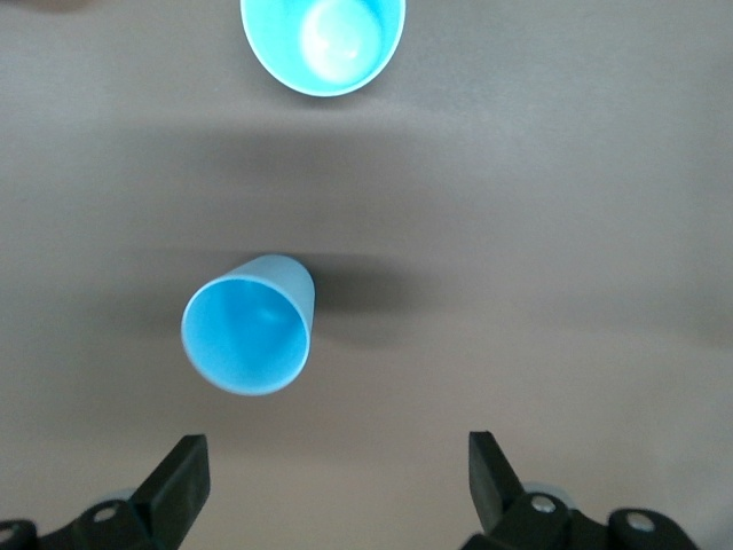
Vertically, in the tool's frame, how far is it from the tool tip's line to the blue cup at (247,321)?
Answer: Up 8mm.
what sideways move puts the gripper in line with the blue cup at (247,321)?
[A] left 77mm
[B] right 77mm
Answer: [A]
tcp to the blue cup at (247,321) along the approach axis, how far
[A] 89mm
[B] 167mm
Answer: [B]
